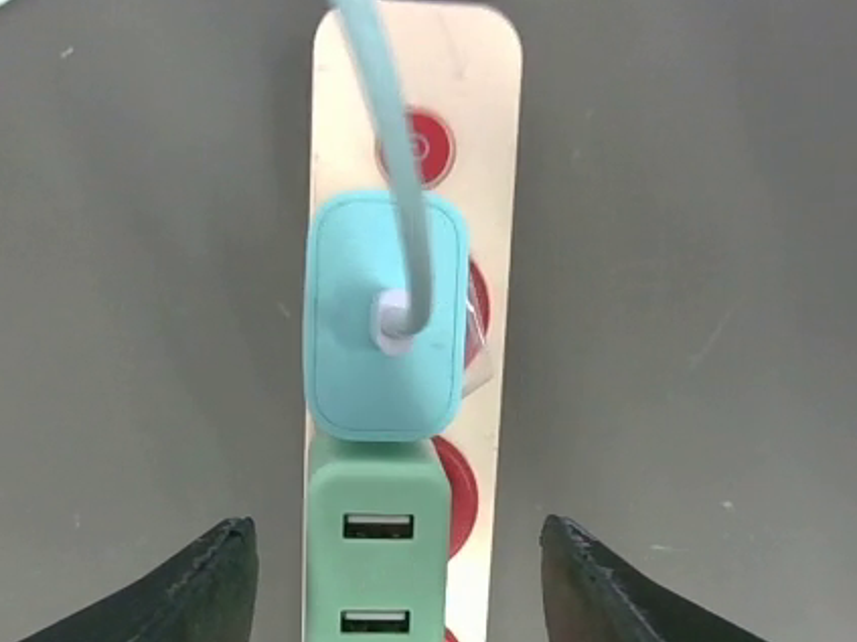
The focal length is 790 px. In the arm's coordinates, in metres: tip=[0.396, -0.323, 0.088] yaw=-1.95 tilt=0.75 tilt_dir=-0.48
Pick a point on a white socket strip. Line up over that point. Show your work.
White socket strip: pixel (454, 49)
Going straight down, the gripper lands at: (396, 536)
Gap right in the picture ≈ 0.016 m
Gap up in the picture ≈ 0.099 m
Picture right, in the arm's axes = (cos(yaw), sin(yaw)) = (cos(-1.95), sin(-1.95)) = (-0.370, -0.929)
Picture up, in the arm's axes = (-sin(yaw), cos(yaw)) = (0.929, -0.370)
Move = gap right · picture right + gap up · picture up = 0.016 · (-0.370, -0.929) + 0.099 · (0.929, -0.370) = (0.086, -0.051) m
New position = tip + move = (0.396, -0.323) + (0.086, -0.051) = (0.482, -0.374) m
Length of the move = √(0.086² + (-0.051)²) = 0.100 m
Lined up to begin with (within 0.02 m)? 0.100 ≥ 0.02, so no
